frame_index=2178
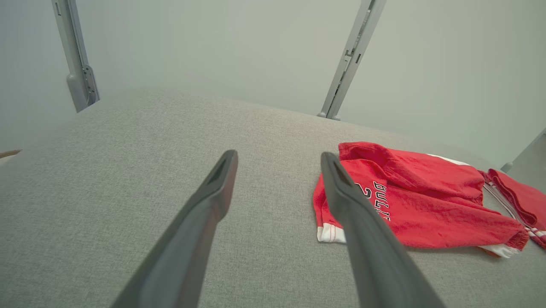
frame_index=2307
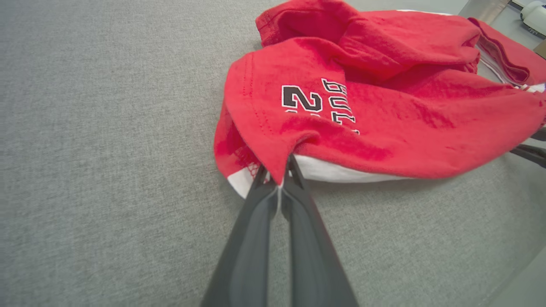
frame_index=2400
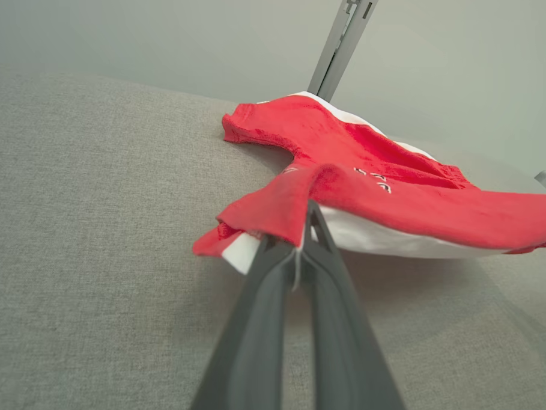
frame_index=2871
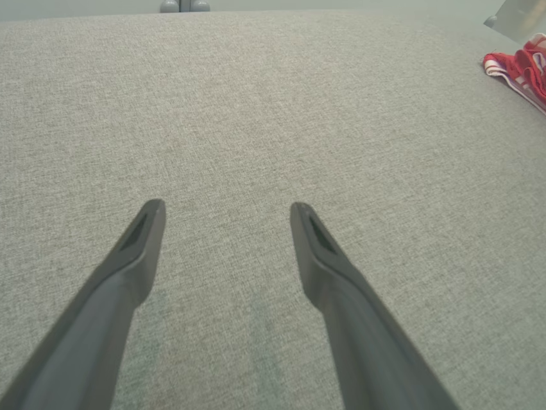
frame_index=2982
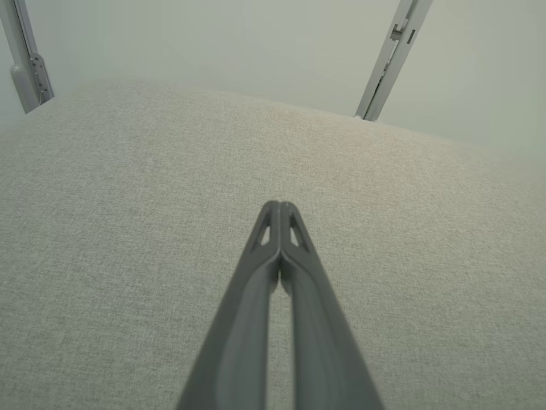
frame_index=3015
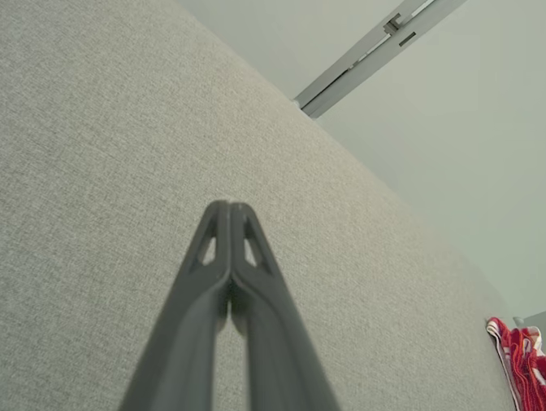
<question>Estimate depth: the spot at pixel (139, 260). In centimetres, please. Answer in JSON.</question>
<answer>{"answer_cm": 21.9}</answer>
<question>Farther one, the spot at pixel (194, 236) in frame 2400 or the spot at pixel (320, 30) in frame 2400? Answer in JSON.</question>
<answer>{"answer": "spot at pixel (320, 30) in frame 2400"}</answer>
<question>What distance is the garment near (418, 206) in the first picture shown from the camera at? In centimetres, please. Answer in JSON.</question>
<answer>{"answer_cm": 30.5}</answer>
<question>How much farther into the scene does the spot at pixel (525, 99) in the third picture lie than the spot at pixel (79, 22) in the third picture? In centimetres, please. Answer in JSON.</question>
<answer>{"answer_cm": 24.7}</answer>
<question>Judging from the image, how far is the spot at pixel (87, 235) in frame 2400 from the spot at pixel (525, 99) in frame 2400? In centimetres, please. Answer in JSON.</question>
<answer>{"answer_cm": 116.0}</answer>
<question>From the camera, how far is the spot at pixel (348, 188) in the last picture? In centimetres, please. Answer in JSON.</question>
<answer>{"answer_cm": 47.5}</answer>
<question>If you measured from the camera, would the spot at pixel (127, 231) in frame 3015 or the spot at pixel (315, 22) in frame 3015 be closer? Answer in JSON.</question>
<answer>{"answer": "spot at pixel (127, 231) in frame 3015"}</answer>
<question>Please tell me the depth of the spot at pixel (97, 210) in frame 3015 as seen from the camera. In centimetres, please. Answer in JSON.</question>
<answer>{"answer_cm": 21.3}</answer>
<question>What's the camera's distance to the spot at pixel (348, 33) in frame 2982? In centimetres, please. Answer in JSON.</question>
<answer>{"answer_cm": 71.9}</answer>
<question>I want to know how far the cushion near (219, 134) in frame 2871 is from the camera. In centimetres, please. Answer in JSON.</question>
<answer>{"answer_cm": 20.4}</answer>
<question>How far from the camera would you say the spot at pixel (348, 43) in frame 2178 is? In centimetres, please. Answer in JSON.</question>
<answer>{"answer_cm": 75.9}</answer>
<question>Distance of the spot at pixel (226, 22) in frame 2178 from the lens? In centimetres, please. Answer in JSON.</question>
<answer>{"answer_cm": 72.8}</answer>
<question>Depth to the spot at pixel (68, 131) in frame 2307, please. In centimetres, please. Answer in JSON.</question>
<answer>{"answer_cm": 13.2}</answer>
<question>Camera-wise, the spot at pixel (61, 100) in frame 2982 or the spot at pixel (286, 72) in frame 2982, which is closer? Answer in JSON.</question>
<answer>{"answer": "spot at pixel (61, 100) in frame 2982"}</answer>
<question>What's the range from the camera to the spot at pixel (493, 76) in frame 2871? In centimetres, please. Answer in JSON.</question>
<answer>{"answer_cm": 37.7}</answer>
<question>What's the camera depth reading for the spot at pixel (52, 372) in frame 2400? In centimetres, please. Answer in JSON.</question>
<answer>{"answer_cm": 15.6}</answer>
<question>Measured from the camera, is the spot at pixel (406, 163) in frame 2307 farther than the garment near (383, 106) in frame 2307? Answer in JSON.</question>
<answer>{"answer": false}</answer>
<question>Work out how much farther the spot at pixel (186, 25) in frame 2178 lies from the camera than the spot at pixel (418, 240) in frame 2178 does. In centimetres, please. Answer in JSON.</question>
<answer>{"answer_cm": 46.4}</answer>
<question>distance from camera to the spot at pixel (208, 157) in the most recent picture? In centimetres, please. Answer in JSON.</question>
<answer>{"answer_cm": 30.5}</answer>
